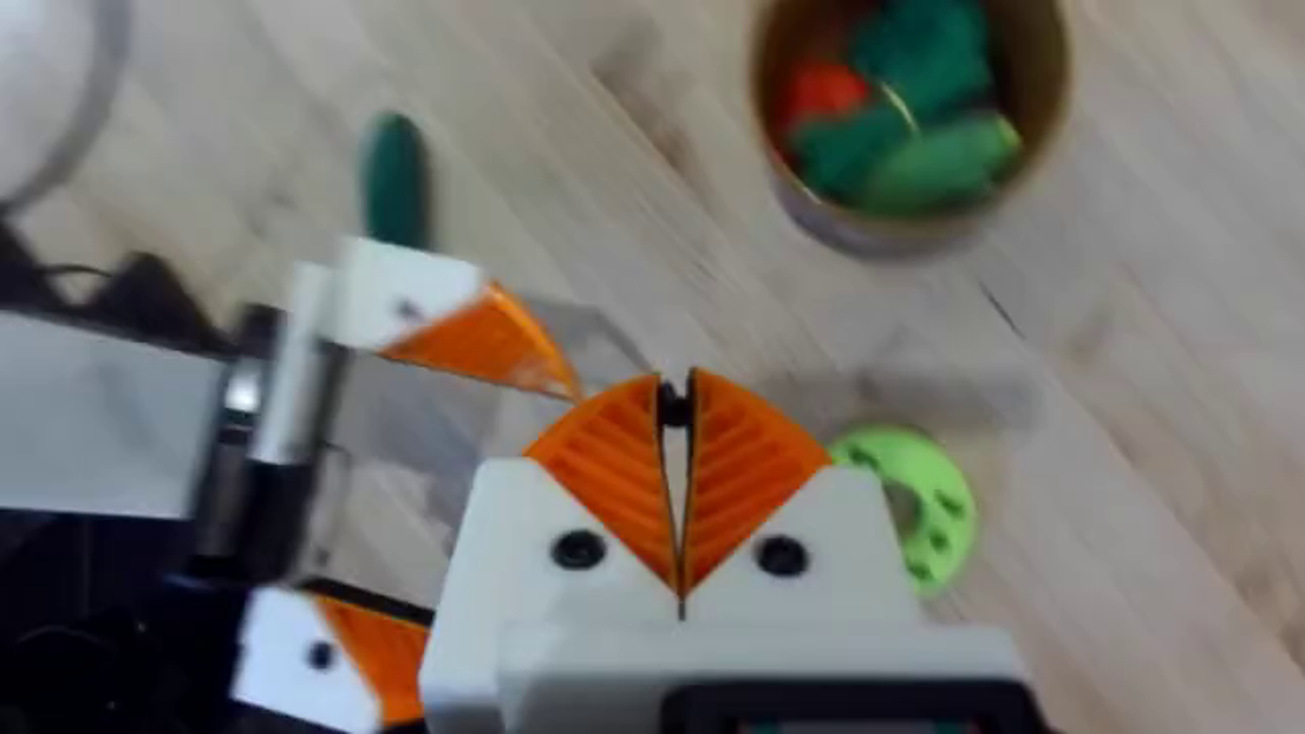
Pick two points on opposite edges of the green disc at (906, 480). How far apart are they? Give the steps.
Physical size: about 8.8 cm
Edge pixels: (872, 427), (961, 568)
Size in the image = sqrt((961 - 872)^2 + (568 - 427)^2) = 167 px
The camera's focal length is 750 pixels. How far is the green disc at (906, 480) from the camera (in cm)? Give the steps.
Distance from the camera = focal length * physical size / size in the image = 750 * 8.8 / 167 = 39.5 cm
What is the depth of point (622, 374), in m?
0.443
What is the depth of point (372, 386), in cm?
46.1
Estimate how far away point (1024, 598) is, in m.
0.413
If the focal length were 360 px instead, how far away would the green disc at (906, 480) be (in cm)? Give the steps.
Distance from the camera = focal length * physical size / size in the image = 360 * 8.8 / 167 = 19.0 cm
